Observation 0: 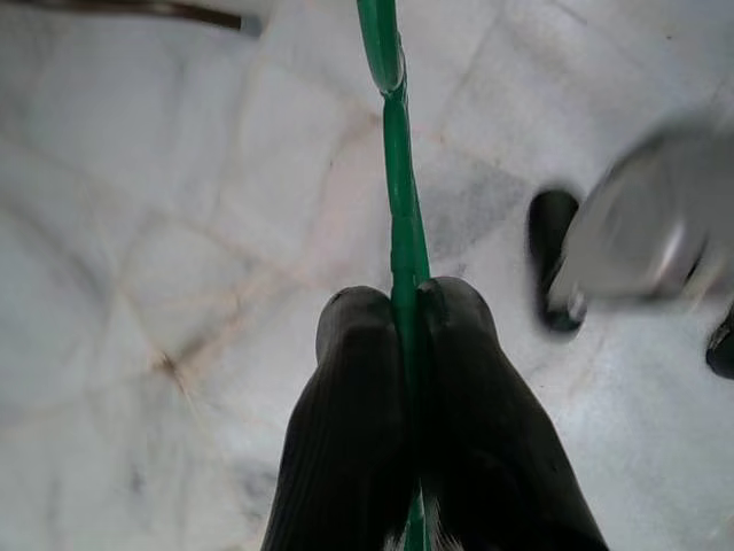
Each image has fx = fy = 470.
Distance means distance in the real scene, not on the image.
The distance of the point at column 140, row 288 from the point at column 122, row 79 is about 35.2 centimetres.
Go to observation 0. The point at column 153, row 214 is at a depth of 74.1 centimetres.
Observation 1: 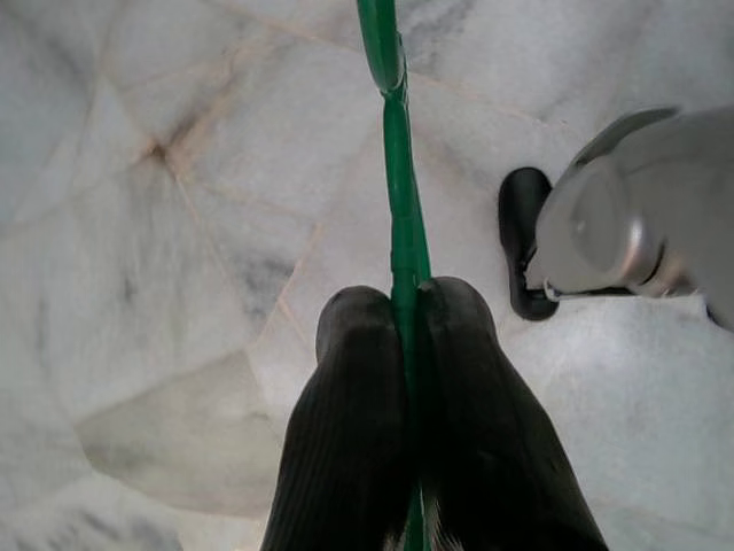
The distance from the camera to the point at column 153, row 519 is 72.7 centimetres.
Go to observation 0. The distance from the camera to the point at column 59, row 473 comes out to 81.9 centimetres.
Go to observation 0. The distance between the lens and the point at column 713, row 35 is 53.1 centimetres.
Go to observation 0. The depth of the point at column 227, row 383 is 72.6 centimetres.
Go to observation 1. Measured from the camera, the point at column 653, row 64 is 56.2 centimetres away.
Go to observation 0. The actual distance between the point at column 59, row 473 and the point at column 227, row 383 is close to 38.9 centimetres.
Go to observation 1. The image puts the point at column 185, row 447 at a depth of 71.0 centimetres.
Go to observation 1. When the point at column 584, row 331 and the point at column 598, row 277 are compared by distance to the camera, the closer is the point at column 598, row 277.
